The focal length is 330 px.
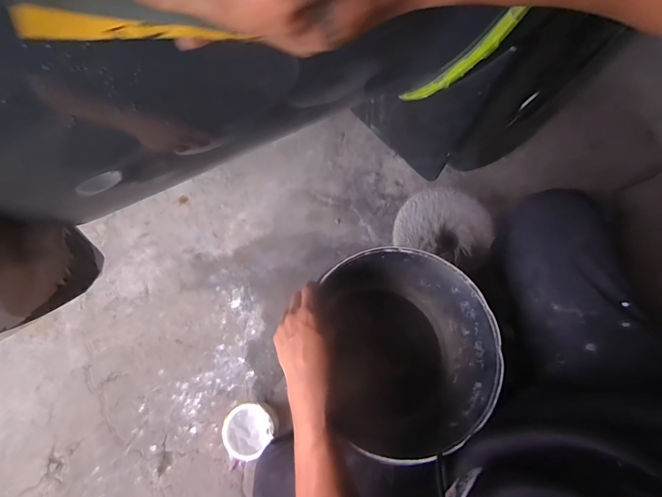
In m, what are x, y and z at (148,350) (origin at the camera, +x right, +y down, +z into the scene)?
(-0.446, 0.249, 0.817)

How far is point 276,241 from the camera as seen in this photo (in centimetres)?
92.9

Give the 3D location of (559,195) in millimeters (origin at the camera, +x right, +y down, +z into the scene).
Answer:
(371, -86, 543)

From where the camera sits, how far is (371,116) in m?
0.67

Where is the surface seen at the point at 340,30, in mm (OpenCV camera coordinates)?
(4, -100, 154)

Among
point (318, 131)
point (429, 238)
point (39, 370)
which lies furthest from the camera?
point (318, 131)

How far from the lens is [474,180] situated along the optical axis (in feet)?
3.33

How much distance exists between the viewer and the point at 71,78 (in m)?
0.44

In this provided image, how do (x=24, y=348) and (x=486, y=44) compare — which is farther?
(x=24, y=348)

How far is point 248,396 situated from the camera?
2.593 feet

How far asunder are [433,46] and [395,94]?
0.09 m

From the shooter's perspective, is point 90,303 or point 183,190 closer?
point 90,303

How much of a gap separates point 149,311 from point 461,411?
0.74 metres

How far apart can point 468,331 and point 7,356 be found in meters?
1.04

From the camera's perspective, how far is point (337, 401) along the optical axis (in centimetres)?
61.1

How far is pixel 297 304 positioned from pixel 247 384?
430mm

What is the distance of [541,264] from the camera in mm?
534

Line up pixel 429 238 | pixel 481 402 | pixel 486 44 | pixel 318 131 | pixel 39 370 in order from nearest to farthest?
pixel 486 44 → pixel 481 402 → pixel 429 238 → pixel 39 370 → pixel 318 131

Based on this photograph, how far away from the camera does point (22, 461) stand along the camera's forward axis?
0.73 metres

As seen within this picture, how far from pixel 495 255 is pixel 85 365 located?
955mm

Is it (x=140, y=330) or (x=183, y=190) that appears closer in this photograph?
(x=140, y=330)

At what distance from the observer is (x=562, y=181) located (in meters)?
1.01

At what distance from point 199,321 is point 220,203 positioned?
0.34 meters
